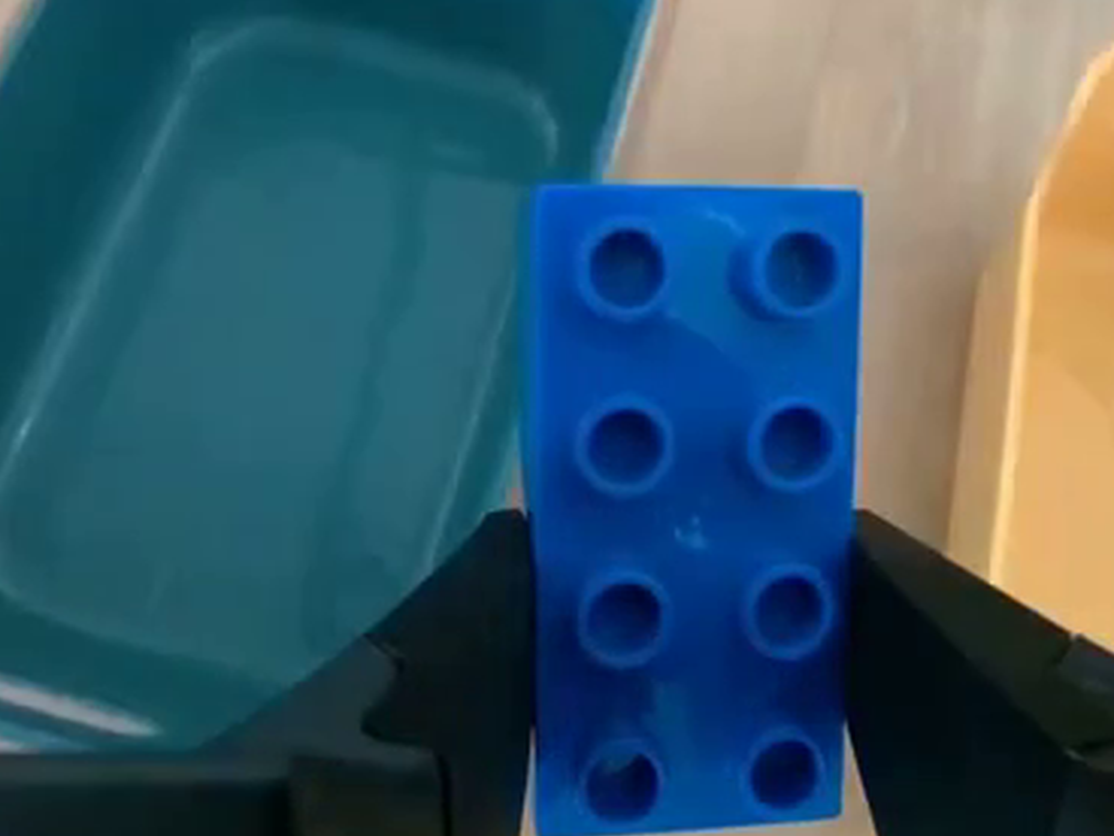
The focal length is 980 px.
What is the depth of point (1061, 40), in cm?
29.8
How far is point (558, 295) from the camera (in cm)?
9.1
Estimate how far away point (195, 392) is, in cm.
25.0
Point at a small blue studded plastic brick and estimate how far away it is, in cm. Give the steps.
Position in the image: (694, 283)
Endpoints: (679, 828), (696, 190)
Size in pixels = √((696 − 679)² + (828 − 190)²) = 638 px
Physical size ≈ 6.1 cm
Depth = focal length × physical size / size in pixels = 980 × 6.1 / 638 = 9.4 cm
